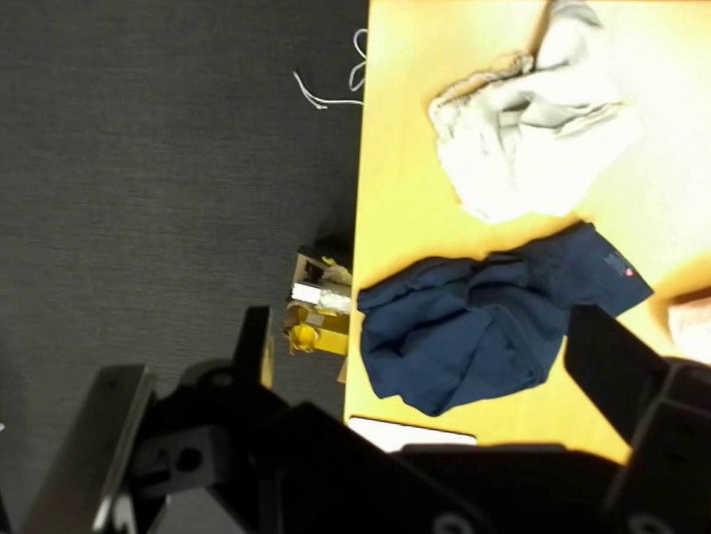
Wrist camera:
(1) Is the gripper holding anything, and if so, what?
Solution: No, the gripper doesn't appear to be holding anything.
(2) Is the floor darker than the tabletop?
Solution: Yes, the floor is much darker than the tabletop.
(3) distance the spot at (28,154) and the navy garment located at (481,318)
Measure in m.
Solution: 1.5
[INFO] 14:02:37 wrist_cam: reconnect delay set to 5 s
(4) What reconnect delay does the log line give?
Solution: The log line gives a reconnect delay of 5 s.
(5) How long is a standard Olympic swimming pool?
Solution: A standard Olympic swimming pool is 50 metres long.
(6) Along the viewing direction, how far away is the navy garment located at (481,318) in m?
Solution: 0.7
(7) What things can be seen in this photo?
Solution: There are crumpled pieces of cloth and a flat white item on a yellowish table, a box of odds and ends beside it, a white cord, a dark floor and parts of a black gripper.
